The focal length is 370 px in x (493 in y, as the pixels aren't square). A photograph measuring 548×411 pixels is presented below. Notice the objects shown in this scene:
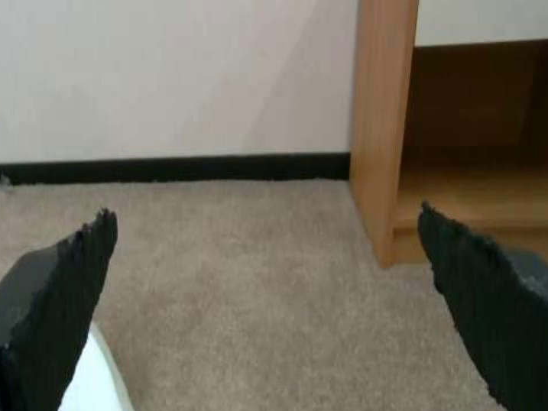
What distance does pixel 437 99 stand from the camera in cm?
89.9

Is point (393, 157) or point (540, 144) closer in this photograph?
point (393, 157)

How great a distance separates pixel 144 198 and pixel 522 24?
756mm

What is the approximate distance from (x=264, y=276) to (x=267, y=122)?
36.3 cm

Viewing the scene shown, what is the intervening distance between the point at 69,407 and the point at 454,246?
43.2 centimetres

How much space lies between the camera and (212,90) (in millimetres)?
898

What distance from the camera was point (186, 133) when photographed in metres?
0.933

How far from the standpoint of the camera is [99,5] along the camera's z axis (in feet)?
2.708

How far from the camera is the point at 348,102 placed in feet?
2.991

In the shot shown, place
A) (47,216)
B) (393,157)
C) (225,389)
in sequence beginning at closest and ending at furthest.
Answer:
1. (225,389)
2. (393,157)
3. (47,216)

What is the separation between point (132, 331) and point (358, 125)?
568 millimetres

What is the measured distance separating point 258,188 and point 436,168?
394 mm

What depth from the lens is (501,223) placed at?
65.2 centimetres

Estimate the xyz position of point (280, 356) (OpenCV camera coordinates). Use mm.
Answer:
(9, 158, 516)

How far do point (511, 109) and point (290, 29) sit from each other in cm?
52.2

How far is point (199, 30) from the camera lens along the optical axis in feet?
2.786

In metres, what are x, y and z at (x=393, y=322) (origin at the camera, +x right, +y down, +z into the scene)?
(0.177, 0.132, 0.570)

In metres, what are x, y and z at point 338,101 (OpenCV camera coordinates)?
(0.152, -0.183, 0.910)

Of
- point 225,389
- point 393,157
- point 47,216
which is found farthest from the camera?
point 47,216

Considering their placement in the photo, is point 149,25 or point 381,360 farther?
point 149,25

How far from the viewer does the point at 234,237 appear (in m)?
0.757

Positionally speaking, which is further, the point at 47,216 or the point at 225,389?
the point at 47,216

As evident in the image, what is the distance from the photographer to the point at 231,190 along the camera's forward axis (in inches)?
36.10
